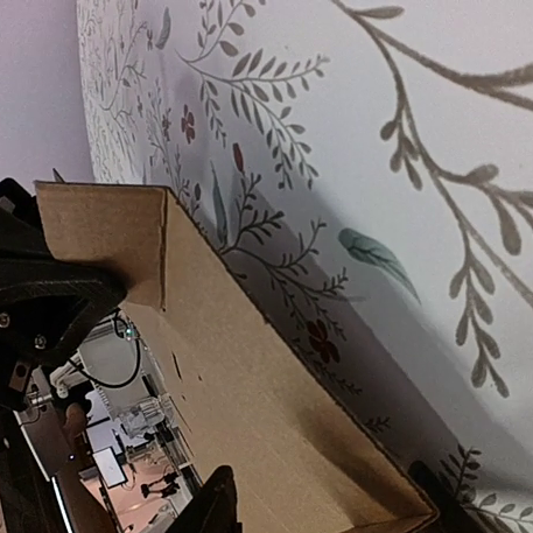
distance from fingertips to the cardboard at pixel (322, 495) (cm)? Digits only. 1.1
